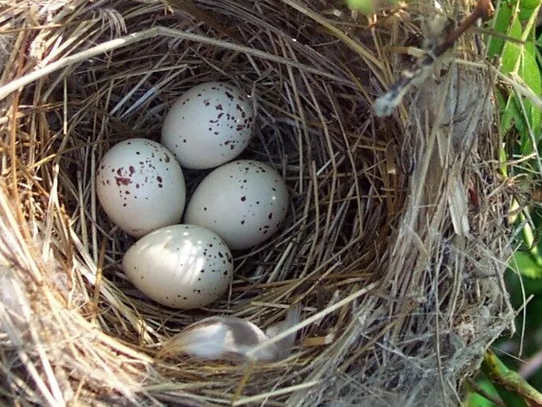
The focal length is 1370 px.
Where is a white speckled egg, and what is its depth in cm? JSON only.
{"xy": [180, 267], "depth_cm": 24.7}
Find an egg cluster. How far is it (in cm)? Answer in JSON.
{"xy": [213, 205], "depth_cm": 26.1}
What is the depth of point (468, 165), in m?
0.210
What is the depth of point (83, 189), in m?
0.258
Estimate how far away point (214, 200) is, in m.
0.261
